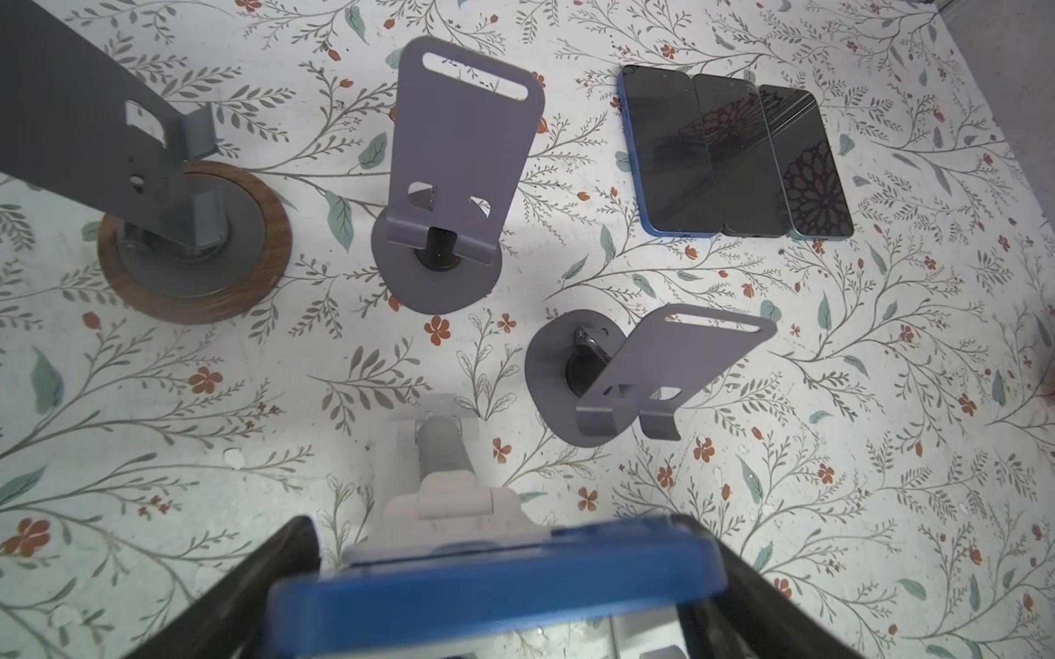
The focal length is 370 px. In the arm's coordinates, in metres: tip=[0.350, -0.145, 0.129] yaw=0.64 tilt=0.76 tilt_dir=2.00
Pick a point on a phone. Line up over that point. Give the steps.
Phone: pixel (679, 209)
Where the gripper would land: (493, 539)
Error right in the image ≈ 0.178 m
Error up in the image ≈ 0.187 m
Image right, in the arm's axes = (cos(yaw), sin(yaw)) = (cos(0.64), sin(0.64)) = (0.802, 0.597)
Image up, in the arm's axes = (-sin(yaw), cos(yaw)) = (-0.597, 0.802)
Move = error right × image right + error up × image up = 0.178 × (0.802, 0.597) + 0.187 × (-0.597, 0.802) = (0.031, 0.256) m
New position = tip + move = (0.350, -0.145) + (0.031, 0.256) = (0.381, 0.111) m
Distance to move = √(0.031² + 0.256²) = 0.258 m
Already lined up (within 0.02 m)? 0.258 ≥ 0.02, so no
